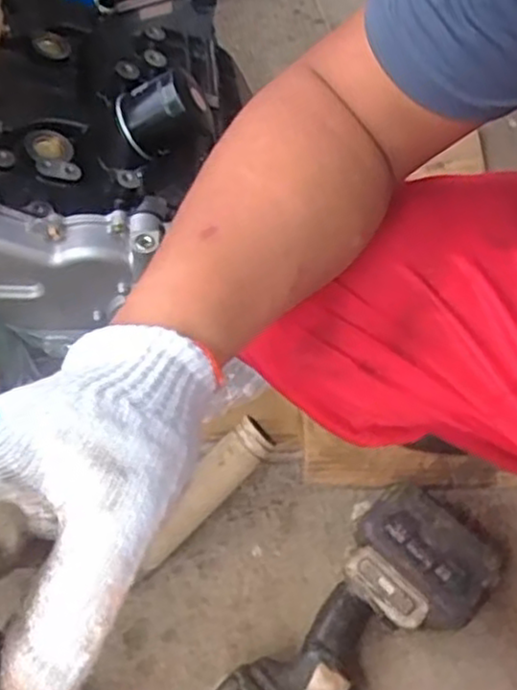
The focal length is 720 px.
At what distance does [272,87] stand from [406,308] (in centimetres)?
14.8

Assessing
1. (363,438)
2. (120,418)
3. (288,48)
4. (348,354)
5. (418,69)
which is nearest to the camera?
(120,418)

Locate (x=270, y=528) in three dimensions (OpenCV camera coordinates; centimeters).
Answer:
(1.2, 18.4, 75.5)

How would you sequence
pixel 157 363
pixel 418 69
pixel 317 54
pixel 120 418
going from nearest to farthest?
pixel 120 418 < pixel 157 363 < pixel 418 69 < pixel 317 54

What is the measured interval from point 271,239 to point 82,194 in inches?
14.22

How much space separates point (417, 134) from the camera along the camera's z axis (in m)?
0.376

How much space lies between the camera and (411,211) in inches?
17.38

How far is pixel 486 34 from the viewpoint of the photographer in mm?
309

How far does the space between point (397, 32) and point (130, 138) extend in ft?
1.227

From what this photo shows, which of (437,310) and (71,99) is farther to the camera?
(71,99)

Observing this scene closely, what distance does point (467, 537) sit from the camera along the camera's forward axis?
2.202 feet

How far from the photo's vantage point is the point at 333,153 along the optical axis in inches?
14.09

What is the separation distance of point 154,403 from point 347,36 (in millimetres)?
231

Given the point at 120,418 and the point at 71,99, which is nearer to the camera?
the point at 120,418

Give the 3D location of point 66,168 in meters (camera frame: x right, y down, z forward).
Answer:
(-0.177, -0.163, 0.650)

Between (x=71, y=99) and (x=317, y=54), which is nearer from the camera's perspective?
(x=317, y=54)

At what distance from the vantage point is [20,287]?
0.655 m

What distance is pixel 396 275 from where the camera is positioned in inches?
16.70

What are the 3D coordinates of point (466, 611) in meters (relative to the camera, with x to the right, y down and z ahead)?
(0.179, 0.228, 0.654)

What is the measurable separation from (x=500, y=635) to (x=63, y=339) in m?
0.496

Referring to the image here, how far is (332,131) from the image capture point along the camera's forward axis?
0.364m

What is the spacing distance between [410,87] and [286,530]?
0.517 metres

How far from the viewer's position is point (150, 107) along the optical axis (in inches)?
25.46
